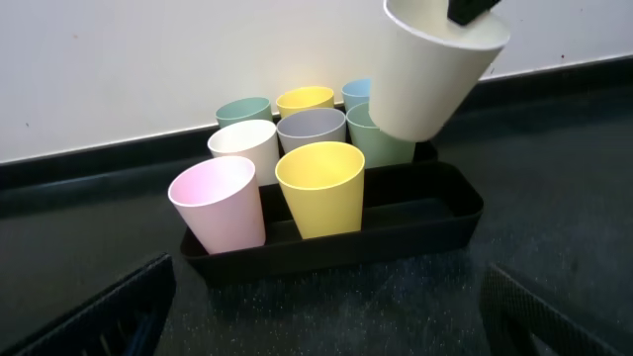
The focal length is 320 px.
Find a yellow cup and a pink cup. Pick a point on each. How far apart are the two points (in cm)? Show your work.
Yellow cup: at (319, 171), depth ≈ 31.7 cm
Pink cup: at (214, 191), depth ≈ 31.8 cm
Offset in the image plane ≈ 10.7 cm
Depth offset = 31.8 - 31.7 = 0.1 cm
Straight-line distance = sqrt(offset in the image plane^2 + depth offset^2) = sqrt(10.7^2 + 0.1^2) = 10.7 cm
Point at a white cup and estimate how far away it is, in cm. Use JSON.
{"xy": [436, 54], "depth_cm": 18.7}
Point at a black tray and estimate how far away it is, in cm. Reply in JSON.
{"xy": [422, 204], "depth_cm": 34.4}
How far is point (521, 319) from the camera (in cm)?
7.8
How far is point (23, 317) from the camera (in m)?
0.301
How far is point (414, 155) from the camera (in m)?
0.366
